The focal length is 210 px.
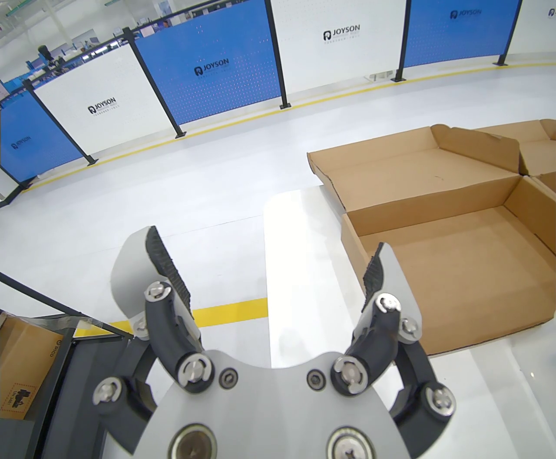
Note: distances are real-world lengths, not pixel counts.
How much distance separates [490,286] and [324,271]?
0.236 metres

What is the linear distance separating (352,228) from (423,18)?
3267 mm

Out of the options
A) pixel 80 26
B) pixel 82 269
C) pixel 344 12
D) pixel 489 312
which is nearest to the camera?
pixel 489 312

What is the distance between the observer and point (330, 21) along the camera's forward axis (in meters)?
1.995

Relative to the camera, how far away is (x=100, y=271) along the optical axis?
1363 millimetres

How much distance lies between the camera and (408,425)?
5.5 cm

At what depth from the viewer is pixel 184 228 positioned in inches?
58.92

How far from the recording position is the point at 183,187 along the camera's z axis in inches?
72.96

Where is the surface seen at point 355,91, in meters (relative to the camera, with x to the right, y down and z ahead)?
(1.082, -1.801, 2.541)

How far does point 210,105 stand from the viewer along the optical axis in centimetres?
256.1

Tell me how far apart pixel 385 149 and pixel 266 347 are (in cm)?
87.3

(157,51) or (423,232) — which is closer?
(423,232)

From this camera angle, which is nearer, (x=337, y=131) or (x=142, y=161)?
(x=337, y=131)

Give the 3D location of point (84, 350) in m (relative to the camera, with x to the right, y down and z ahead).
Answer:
(-0.729, 0.455, 0.758)

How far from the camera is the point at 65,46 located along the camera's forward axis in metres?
2.361

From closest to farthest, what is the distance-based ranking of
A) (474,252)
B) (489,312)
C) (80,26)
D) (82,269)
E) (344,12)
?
(489,312), (474,252), (82,269), (344,12), (80,26)

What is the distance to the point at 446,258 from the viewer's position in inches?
12.47

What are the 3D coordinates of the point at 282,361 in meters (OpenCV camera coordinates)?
(0.016, 0.168, 0.270)

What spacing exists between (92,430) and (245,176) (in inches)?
66.16

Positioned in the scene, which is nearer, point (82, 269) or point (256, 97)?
point (82, 269)

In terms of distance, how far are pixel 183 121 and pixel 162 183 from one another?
1187mm

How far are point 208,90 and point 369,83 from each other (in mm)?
2060

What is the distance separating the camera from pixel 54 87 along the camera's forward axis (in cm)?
204.6
